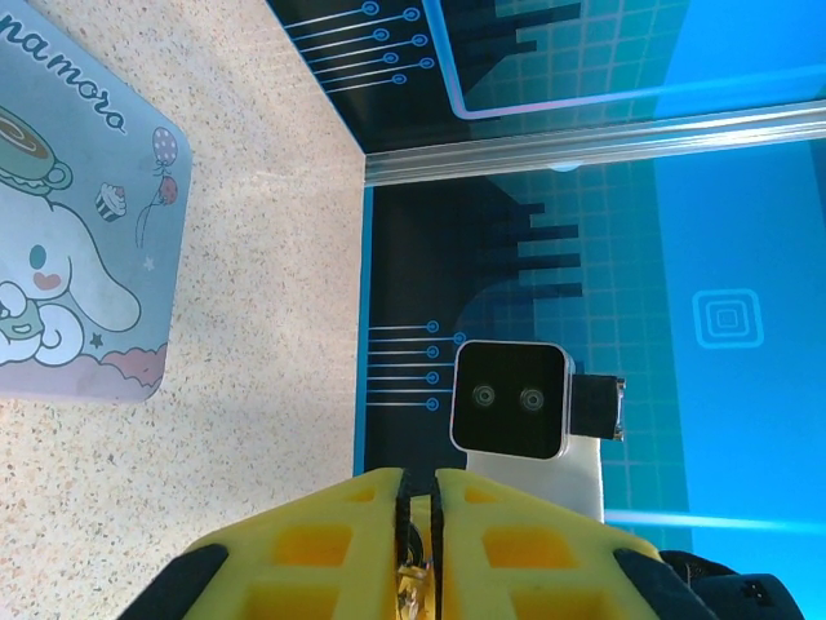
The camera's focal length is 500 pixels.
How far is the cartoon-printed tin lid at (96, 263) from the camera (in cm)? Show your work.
Actual span ≈ 13.0 cm
Opposite edges: (96, 58), (96, 399)
Span in pixels = 399 - 58 = 341 px
Distance from the camera = focal length × actual span / span in pixels = 500 × 13.0 / 341 = 19.1 cm
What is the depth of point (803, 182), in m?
0.65
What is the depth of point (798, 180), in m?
0.65
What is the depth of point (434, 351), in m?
0.72
